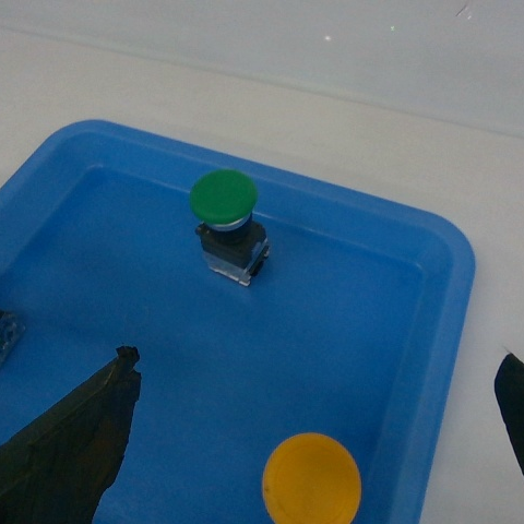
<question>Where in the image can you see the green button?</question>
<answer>(223,197)</answer>
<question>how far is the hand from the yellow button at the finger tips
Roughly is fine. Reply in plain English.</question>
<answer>4 inches from the fingertips.</answer>
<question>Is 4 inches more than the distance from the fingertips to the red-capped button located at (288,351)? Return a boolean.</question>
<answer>There isn't a red-capped button in this view.</answer>
